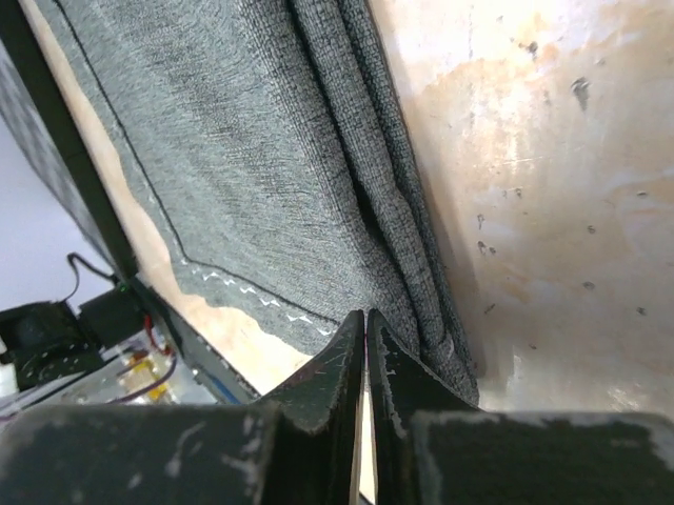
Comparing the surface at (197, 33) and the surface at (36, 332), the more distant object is the surface at (36, 332).
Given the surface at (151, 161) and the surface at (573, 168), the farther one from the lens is the surface at (151, 161).
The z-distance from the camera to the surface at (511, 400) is 12.1 cm.
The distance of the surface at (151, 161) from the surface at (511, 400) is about 21.2 cm.
